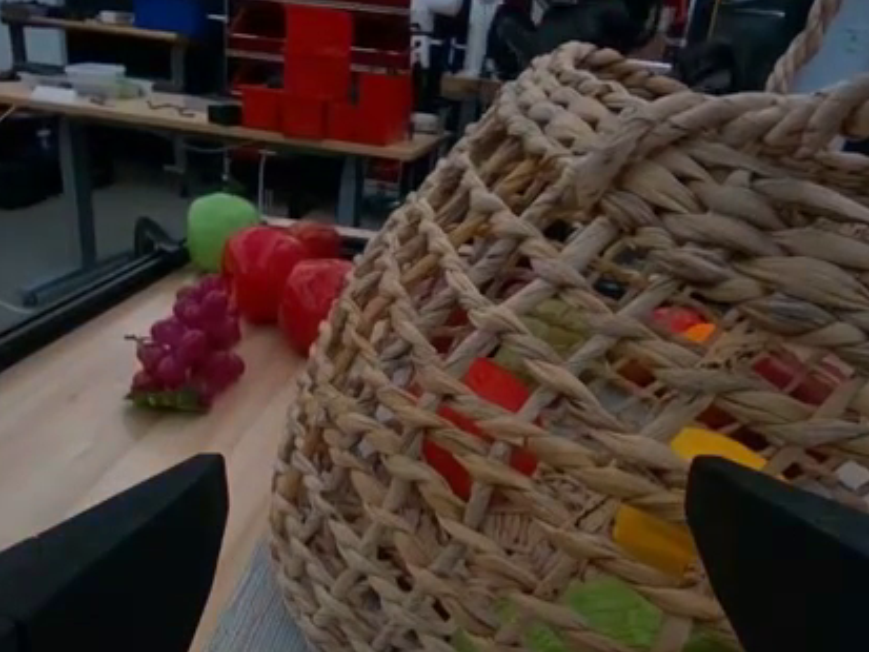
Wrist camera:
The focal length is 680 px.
Q1. What is the separation between the fingertips and the red round fruit located at x=314, y=282?
A. 21cm
B. 95cm
C. 44cm
A1. C. 44cm

